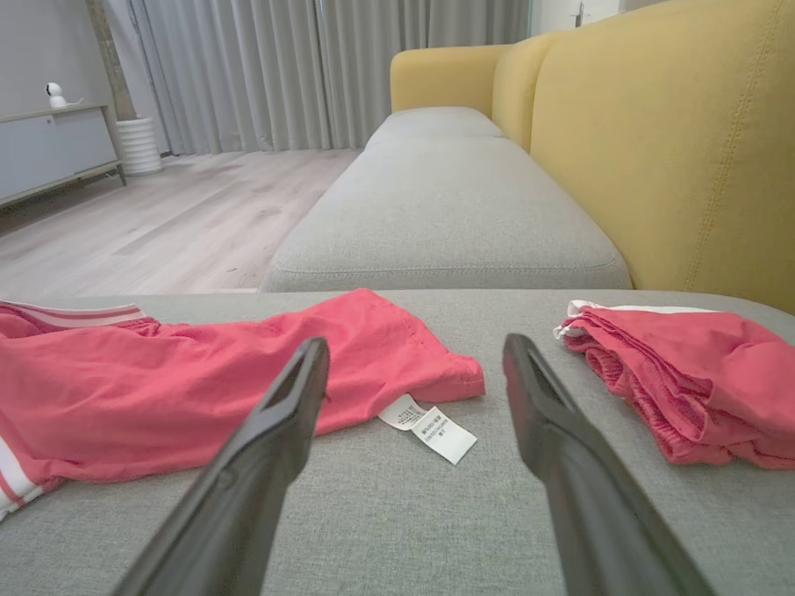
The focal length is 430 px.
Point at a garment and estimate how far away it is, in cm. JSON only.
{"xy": [103, 395], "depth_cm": 24.6}
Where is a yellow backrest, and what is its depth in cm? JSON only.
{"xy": [749, 133], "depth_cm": 45.4}
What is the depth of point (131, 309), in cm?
36.1
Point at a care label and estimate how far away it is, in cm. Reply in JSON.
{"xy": [441, 434], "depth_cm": 26.4}
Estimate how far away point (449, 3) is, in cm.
310.1
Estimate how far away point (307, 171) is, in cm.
285.7
